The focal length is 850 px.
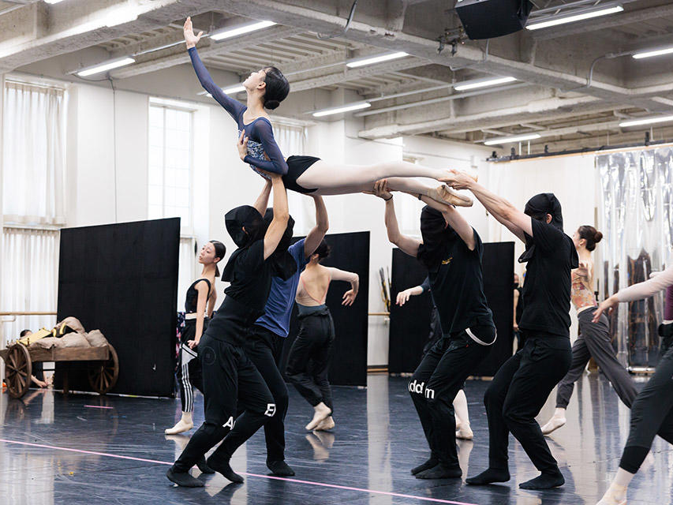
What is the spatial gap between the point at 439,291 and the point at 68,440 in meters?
3.32

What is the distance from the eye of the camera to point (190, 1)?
866 cm

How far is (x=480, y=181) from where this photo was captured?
18544 mm

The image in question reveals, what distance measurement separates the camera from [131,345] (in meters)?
10.1

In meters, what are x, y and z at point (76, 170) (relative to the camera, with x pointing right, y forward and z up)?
(-3.88, 12.60, 1.22)

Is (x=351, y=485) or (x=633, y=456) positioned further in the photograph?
(x=351, y=485)

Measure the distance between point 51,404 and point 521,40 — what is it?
7486mm

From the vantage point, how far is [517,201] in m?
16.5

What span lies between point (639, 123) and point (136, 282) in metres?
10.3

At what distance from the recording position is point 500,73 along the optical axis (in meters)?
11.7

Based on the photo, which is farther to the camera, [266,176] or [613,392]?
[613,392]

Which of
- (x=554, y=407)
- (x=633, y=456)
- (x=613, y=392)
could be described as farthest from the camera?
(x=613, y=392)

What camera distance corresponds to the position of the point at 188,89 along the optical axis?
13935 mm

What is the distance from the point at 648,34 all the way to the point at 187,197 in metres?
7.64

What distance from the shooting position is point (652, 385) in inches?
145

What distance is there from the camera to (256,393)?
4458 millimetres

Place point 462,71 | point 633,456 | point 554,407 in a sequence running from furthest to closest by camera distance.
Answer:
point 462,71
point 554,407
point 633,456

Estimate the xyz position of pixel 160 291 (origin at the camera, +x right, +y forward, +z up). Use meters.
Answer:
(-2.03, 9.80, -0.45)

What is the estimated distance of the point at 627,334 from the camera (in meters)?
14.0

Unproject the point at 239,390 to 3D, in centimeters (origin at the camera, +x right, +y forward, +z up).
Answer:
(-51, 446, -73)

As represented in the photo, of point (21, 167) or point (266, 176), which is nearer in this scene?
point (266, 176)

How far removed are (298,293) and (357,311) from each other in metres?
4.44

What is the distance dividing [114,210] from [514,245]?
19.7ft
